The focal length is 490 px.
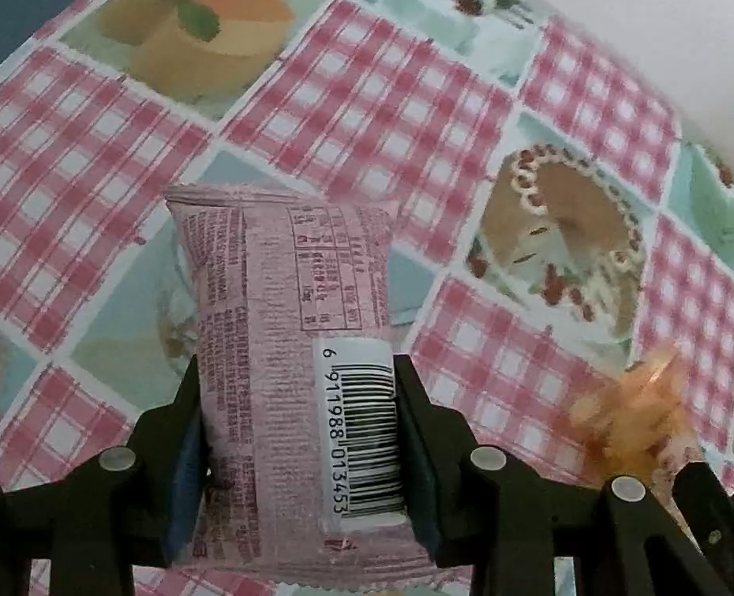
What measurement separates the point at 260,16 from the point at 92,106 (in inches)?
4.26

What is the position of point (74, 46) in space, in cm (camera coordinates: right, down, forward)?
(-15.4, -13.3, 20.0)

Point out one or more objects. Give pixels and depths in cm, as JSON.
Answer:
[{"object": "pink snack packet", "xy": [291, 326], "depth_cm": 9.6}, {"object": "checked tablecloth", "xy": [62, 159], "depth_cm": 18.3}]

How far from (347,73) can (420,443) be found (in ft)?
0.702

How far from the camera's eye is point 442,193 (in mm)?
236

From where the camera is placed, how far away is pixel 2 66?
184 mm

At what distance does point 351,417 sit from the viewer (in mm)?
92

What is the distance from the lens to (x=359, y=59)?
0.800 feet

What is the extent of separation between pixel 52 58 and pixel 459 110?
227 millimetres

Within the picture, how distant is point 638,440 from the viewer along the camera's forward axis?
0.196 m

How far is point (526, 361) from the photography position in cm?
22.3

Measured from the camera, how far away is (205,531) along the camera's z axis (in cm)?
8.4

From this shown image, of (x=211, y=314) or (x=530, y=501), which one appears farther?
(x=211, y=314)

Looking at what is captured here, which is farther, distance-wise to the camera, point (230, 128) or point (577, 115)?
point (577, 115)

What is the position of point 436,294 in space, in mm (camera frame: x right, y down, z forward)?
(31, -1, 219)

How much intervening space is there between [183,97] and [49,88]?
2.90 inches

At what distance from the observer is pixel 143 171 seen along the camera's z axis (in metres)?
0.194

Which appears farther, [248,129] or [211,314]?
[248,129]
